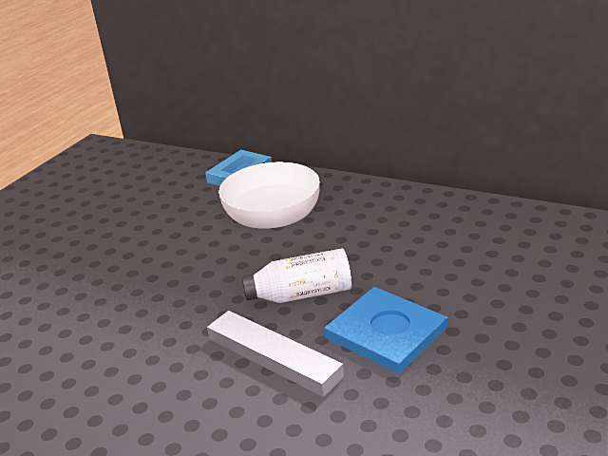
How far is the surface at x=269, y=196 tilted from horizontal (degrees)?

0

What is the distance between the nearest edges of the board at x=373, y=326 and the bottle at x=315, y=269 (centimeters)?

2.1

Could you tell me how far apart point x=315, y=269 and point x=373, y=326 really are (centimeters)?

9.7

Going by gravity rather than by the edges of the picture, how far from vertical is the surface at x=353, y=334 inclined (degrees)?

89

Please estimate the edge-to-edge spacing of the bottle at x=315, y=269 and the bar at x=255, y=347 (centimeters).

2.6

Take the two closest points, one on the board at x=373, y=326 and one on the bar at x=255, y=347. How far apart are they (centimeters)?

3.7

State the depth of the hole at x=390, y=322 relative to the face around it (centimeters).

0.6

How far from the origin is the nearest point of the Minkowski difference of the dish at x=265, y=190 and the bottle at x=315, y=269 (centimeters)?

12.7

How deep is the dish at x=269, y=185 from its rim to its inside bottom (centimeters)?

3.3

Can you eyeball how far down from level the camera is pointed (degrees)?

32

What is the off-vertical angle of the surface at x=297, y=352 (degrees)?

90

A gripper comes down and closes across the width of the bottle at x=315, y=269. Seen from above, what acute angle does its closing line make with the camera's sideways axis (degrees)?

82

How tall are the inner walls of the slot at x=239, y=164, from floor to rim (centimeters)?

1.4

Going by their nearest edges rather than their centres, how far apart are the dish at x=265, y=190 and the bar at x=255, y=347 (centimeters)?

19.5

